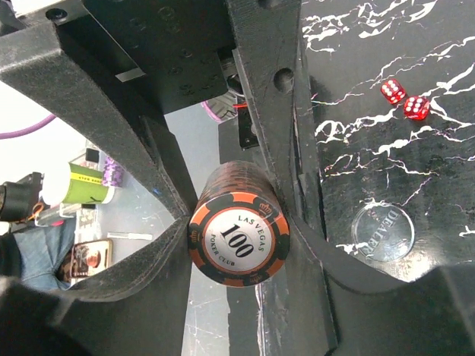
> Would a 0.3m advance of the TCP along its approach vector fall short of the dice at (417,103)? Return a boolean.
false
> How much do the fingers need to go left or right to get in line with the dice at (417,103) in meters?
0.169 right
